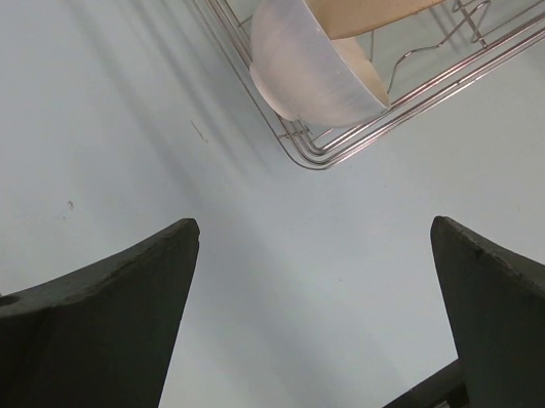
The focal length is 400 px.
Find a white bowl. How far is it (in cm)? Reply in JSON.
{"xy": [305, 59], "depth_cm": 23.1}
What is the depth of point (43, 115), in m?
0.364
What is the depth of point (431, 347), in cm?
37.3
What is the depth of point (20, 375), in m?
0.062
